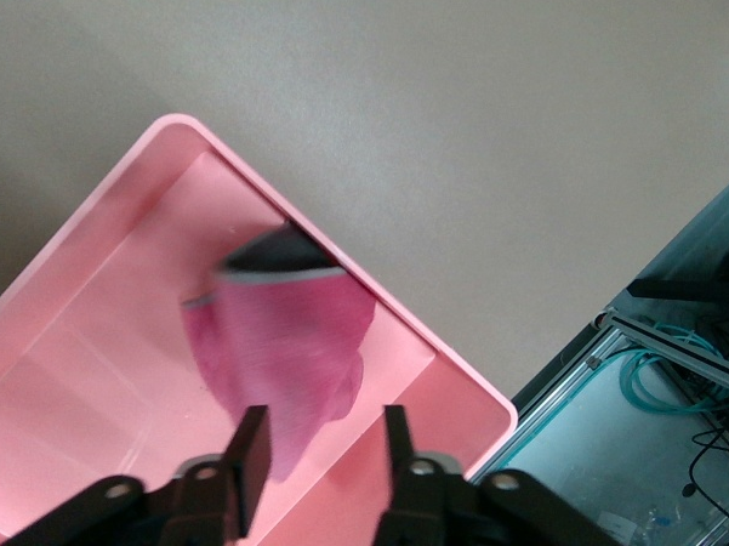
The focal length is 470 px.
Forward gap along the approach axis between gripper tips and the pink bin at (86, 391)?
The pink bin lies ahead of the gripper tips, along the gripper axis, by 14.6cm.

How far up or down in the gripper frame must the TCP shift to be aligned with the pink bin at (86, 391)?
The up/down move of the end effector in its own frame that lines it up with the pink bin at (86, 391) is 4.8cm down.

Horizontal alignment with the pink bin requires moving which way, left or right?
In the photo, the pink bin is found to the left of the gripper.

